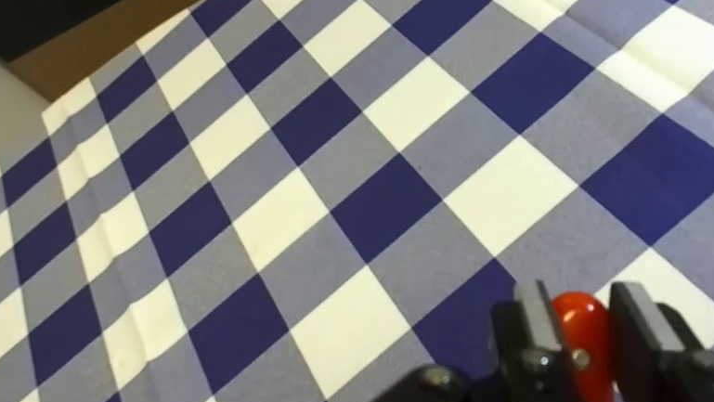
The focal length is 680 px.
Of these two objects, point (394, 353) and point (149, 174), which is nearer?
point (394, 353)

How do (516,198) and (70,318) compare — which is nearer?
(516,198)

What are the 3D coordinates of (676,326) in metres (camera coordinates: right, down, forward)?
(0.067, 0.026, 0.135)

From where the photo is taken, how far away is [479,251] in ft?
0.893

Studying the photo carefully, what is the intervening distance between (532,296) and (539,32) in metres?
0.201

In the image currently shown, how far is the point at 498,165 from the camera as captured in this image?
0.958ft

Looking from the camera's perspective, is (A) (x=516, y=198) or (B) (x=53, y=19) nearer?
(A) (x=516, y=198)

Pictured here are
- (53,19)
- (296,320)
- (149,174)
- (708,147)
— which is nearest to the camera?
(708,147)

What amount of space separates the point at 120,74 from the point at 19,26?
0.687 metres

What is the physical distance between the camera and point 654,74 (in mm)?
273

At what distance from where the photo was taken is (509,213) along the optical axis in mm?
275

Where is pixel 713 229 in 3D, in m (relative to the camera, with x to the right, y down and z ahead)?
(0.124, 0.009, 0.223)

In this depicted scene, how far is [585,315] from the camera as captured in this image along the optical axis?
0.151m

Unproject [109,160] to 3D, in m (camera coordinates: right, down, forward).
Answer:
(-0.158, -0.025, 0.470)

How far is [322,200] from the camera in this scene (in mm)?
340

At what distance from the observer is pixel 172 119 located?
17.95 inches

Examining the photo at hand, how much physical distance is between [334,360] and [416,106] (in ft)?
0.439

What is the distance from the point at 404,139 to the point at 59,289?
0.739ft

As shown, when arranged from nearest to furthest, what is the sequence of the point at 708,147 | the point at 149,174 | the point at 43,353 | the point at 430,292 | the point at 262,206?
the point at 708,147 → the point at 430,292 → the point at 262,206 → the point at 43,353 → the point at 149,174

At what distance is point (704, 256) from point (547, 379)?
0.136 m

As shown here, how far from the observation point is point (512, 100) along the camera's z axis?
0.309 meters

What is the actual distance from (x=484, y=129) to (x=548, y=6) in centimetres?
7.4

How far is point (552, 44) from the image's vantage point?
1.031 feet
